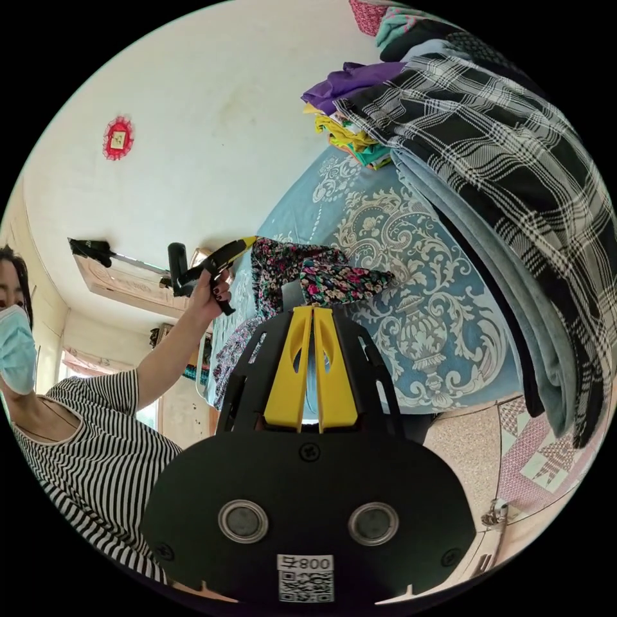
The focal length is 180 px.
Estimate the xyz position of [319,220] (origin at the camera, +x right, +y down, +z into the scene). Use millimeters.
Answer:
(30, -294, 522)

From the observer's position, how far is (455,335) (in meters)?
0.185

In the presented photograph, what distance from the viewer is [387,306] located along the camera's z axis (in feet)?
0.912

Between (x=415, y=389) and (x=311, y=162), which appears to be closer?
(x=415, y=389)

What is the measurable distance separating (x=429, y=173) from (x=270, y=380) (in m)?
0.213

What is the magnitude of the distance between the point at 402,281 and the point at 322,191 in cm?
49.4

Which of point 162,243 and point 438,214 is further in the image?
point 162,243

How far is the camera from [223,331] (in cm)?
112.1

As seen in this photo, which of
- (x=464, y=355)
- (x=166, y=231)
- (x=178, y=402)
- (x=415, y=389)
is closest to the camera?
(x=464, y=355)

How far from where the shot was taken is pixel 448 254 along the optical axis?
21.2 centimetres

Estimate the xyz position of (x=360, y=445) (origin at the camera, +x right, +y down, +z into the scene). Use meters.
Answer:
(0.016, 0.040, 0.046)

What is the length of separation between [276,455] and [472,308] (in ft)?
0.844

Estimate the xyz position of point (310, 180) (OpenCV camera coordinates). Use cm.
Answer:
(0.2, -58.9, 66.6)

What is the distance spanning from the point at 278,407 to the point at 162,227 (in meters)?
1.478

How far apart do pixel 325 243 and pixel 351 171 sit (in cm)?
27.5

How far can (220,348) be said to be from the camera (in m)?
1.127

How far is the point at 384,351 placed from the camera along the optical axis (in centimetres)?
25.9

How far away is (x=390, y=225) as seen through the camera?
0.309 metres

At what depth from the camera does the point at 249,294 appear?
884 millimetres

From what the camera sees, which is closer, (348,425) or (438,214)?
(348,425)

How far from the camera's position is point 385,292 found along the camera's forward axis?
0.287 meters

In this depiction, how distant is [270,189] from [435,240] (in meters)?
0.935

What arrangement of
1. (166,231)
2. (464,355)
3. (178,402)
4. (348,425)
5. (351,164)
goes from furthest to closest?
(178,402) → (166,231) → (351,164) → (464,355) → (348,425)
